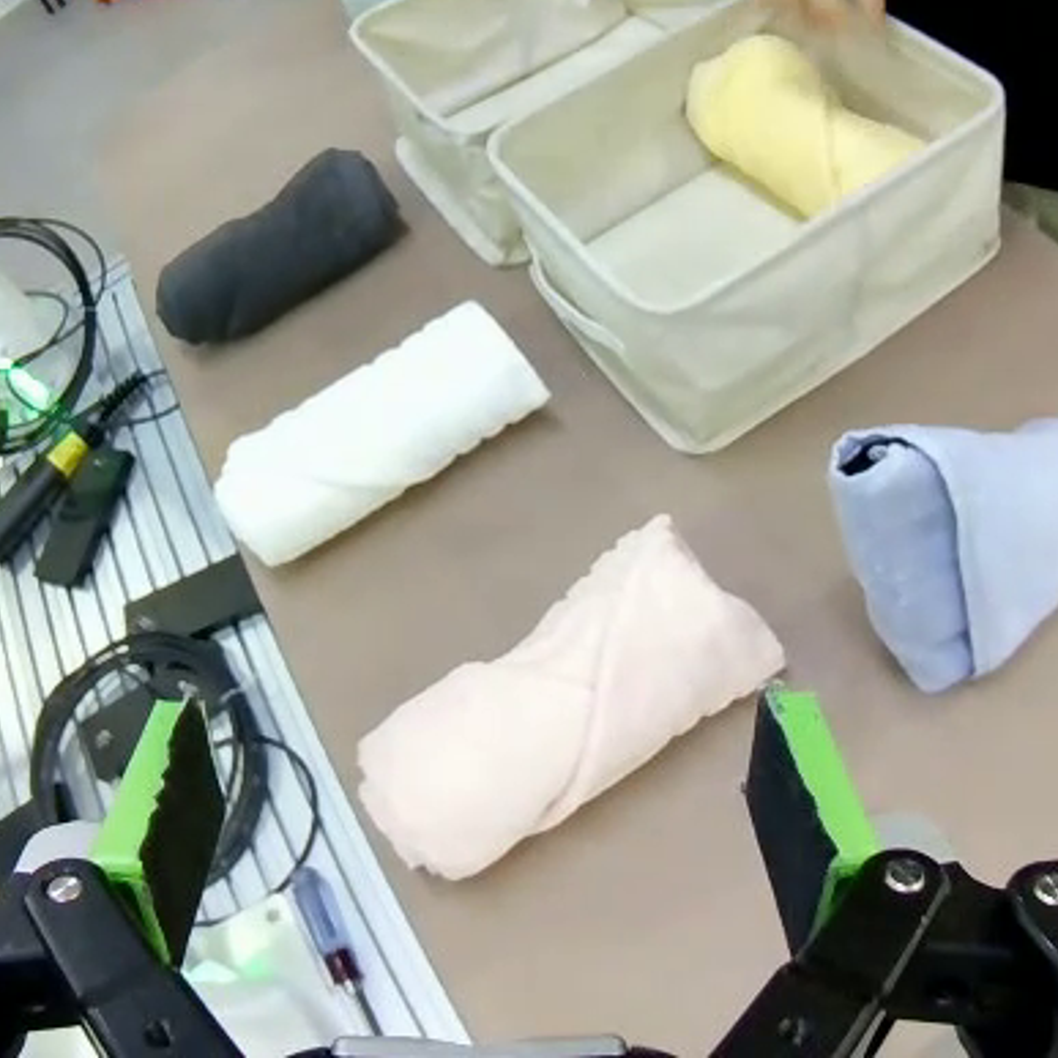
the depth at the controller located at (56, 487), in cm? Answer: 95.7 cm
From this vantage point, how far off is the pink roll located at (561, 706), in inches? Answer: 18.5 in
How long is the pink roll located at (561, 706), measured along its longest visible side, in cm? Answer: 21.2 cm
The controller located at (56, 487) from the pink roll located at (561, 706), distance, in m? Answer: 0.692 m
